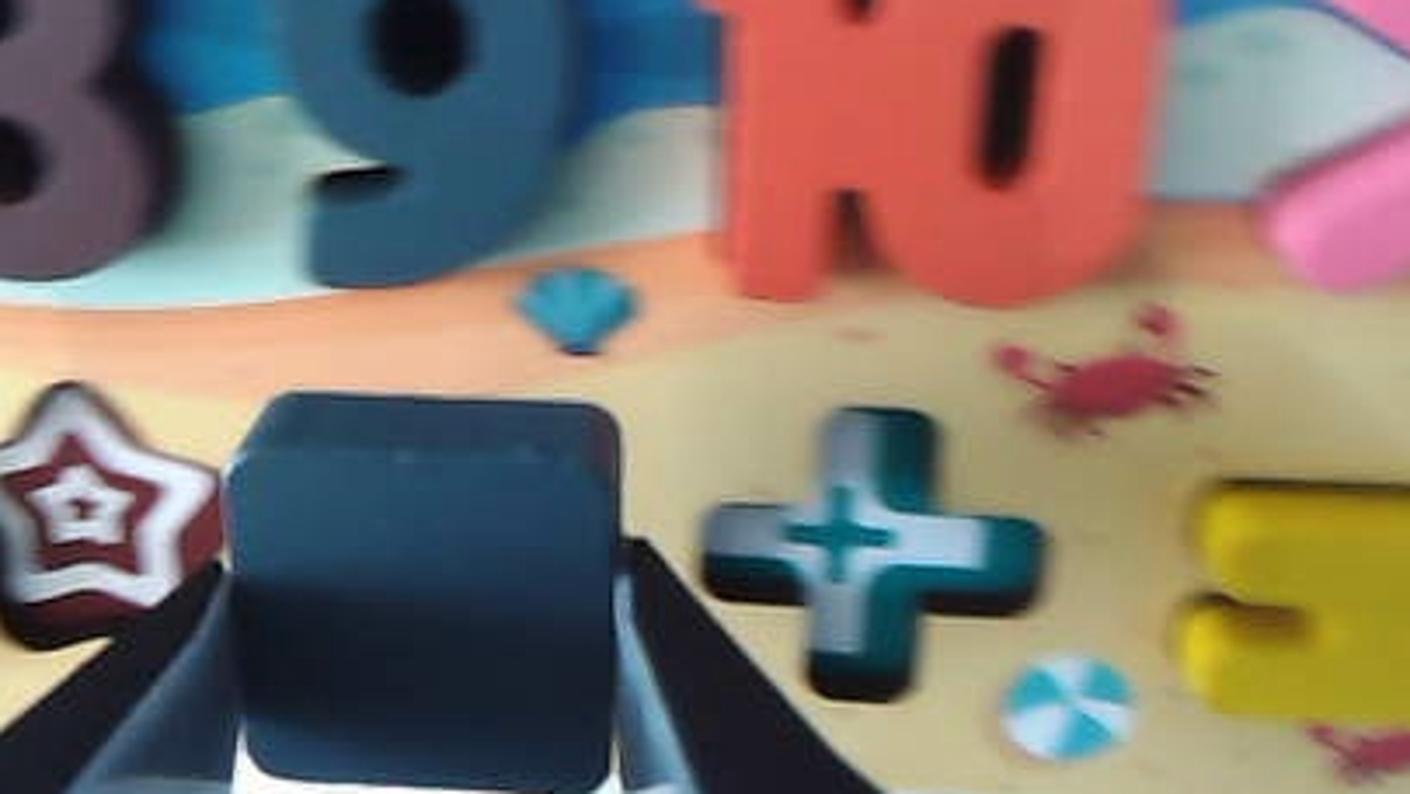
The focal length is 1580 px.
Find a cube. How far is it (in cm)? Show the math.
Location: (419, 531)
Edges: (414, 787), (428, 398)
Span in pixels = √((428 - 414)² + (787 - 398)²) = 389 px
Real span ≈ 3.2 cm
Distance = focal length · real span / span in pixels = 1580 · 3.2 / 389 = 13.0 cm
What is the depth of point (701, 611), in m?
0.112
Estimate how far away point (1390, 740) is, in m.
0.165
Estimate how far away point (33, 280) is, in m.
0.149
